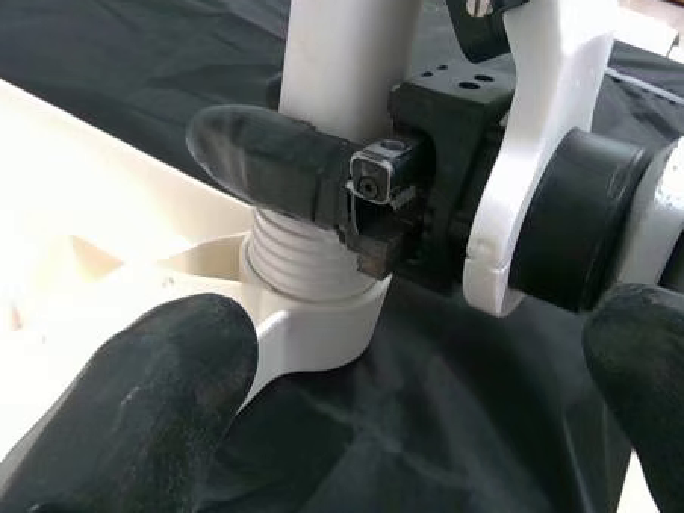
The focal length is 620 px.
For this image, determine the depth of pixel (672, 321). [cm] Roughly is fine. 8 cm
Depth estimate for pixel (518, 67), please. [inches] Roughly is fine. 5 in
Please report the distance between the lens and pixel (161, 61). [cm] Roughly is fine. 38 cm
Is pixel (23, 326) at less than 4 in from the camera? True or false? false
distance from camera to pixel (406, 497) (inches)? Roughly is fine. 7 in
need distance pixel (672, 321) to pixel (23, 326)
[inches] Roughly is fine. 8 in
